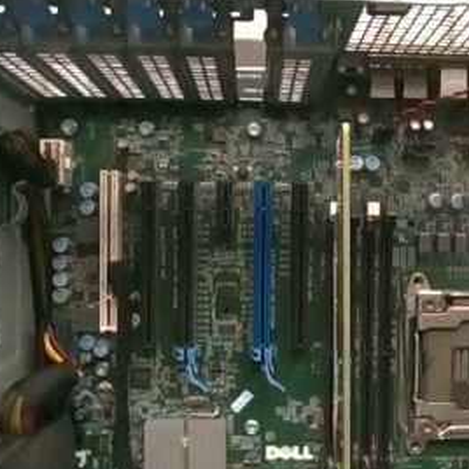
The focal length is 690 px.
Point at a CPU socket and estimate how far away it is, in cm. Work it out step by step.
Position in the image: (468, 363)
Opposite edges: (467, 291), (467, 440)
Apparent size = 440 - 291 = 149 px
Actual size ≈ 8.4 cm
Distance = focal length * actual size / apparent size = 690 * 8.4 / 149 = 38.9 cm
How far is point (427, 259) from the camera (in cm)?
38.9
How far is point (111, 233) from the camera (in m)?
0.362
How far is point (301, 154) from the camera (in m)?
0.383
